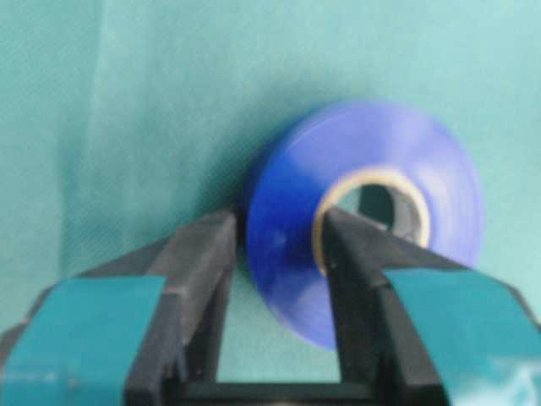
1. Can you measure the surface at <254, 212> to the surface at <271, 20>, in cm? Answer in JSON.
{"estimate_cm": 5.8}
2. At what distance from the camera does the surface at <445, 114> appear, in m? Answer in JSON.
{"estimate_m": 0.177}
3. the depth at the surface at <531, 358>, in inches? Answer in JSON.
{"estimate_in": 2.6}
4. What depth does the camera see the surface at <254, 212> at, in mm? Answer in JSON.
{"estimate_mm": 145}
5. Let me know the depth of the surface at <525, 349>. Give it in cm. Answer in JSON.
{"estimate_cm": 6.8}
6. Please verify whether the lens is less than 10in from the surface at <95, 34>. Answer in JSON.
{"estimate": true}
